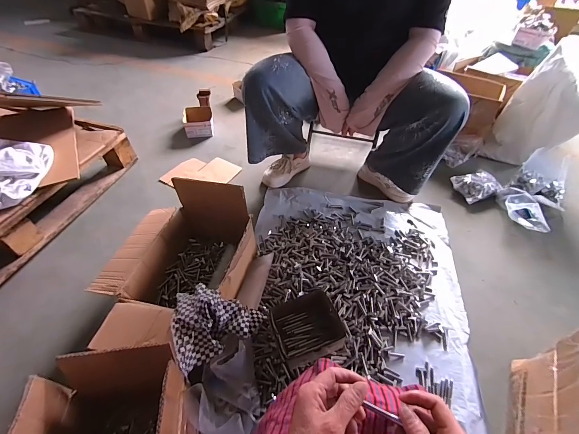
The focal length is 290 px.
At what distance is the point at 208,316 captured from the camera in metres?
0.683

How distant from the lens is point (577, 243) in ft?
3.764

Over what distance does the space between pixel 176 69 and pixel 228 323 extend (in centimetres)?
223.9

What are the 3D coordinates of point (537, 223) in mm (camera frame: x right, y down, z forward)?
(952, 23, 1127)

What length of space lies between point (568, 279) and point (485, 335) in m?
0.451

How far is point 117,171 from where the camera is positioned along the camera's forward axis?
4.340 feet

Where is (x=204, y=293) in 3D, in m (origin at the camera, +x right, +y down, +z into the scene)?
(-0.203, 0.184, 0.698)

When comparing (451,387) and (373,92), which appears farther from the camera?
(373,92)

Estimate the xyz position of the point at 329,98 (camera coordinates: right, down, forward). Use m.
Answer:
(0.137, -0.409, 1.009)

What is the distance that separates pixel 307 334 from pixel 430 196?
84.5 cm

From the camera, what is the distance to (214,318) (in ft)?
2.216

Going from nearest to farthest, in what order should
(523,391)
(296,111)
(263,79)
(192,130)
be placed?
1. (523,391)
2. (263,79)
3. (296,111)
4. (192,130)

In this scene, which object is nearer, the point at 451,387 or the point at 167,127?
the point at 451,387

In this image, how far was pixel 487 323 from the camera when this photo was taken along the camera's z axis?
893mm

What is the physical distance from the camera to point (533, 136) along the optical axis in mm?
1338

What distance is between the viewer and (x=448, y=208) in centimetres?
121.8

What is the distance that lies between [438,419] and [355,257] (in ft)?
2.142

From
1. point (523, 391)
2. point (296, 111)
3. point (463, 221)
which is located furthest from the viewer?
point (463, 221)

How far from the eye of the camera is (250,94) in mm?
932

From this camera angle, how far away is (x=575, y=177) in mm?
1392

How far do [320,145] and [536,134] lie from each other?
97.1cm

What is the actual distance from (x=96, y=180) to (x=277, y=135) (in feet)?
2.742

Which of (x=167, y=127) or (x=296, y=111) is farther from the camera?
(x=167, y=127)
